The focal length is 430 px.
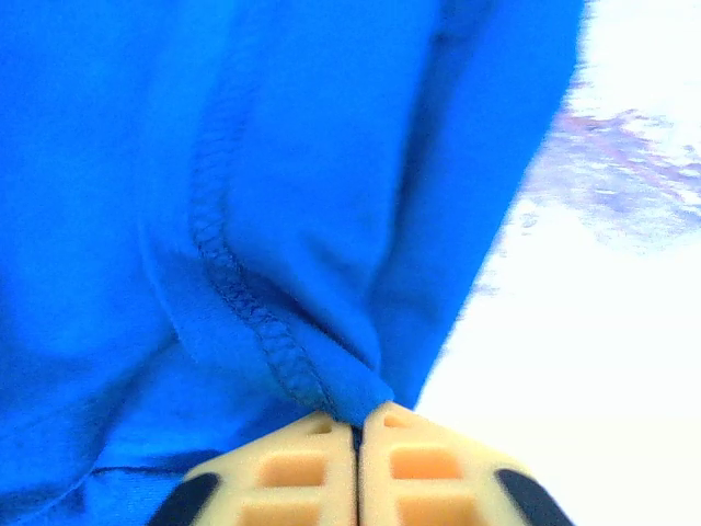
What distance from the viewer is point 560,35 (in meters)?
0.102

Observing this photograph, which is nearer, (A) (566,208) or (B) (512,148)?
(B) (512,148)

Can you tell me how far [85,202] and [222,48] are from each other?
0.047 m

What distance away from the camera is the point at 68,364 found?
0.099m

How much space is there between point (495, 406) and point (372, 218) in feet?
0.235

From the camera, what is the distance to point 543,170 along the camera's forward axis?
4.77 inches

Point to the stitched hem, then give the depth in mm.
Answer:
(252, 317), 95 mm

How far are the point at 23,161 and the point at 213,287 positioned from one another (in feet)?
0.164

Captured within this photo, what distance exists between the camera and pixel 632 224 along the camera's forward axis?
130 mm

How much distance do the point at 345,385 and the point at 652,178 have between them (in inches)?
4.44

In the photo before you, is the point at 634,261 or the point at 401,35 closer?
the point at 401,35

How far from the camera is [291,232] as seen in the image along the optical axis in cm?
9.6

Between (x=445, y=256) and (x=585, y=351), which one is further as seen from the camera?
(x=585, y=351)

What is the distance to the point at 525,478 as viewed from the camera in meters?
0.061

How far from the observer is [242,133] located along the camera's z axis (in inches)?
3.73

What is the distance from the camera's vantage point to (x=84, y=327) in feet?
0.326

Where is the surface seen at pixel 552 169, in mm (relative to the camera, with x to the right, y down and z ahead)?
(57, -27, 122)

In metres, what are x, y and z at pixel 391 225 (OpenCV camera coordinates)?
(0.010, -0.010, 0.107)
